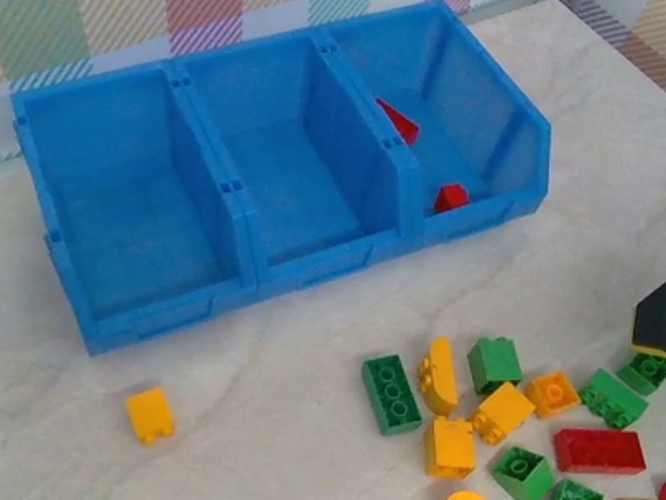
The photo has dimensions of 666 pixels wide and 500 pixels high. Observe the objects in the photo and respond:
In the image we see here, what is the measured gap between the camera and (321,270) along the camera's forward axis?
58.4cm

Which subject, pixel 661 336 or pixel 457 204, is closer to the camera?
pixel 661 336

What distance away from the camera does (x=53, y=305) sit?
575 millimetres

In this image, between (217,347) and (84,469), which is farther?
(217,347)

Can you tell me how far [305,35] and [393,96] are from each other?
160mm

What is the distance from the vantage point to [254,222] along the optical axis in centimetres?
52.8

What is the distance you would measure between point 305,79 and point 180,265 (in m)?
0.24

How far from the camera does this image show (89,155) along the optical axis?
2.086 feet

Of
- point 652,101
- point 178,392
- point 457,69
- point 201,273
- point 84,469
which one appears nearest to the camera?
point 84,469

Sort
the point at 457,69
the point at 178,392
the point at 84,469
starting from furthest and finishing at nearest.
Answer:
the point at 457,69 > the point at 178,392 > the point at 84,469

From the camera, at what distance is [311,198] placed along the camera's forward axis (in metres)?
0.68

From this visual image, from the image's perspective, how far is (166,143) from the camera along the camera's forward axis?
67.0cm

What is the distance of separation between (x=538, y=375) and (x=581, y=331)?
0.07 meters

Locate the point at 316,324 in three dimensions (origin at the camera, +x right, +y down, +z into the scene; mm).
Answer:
(-16, 70, 600)

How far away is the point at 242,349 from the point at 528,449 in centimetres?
26.1

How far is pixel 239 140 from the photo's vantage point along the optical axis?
2.345 feet

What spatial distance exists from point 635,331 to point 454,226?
178 mm

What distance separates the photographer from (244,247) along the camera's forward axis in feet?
1.75

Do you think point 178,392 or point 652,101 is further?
point 652,101

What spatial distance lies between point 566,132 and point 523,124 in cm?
17.3

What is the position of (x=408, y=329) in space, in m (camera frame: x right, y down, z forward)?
(0.070, 0.075, 0.612)

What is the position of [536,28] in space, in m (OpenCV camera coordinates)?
(0.270, -0.294, 0.911)

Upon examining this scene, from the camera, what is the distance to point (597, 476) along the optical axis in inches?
21.78
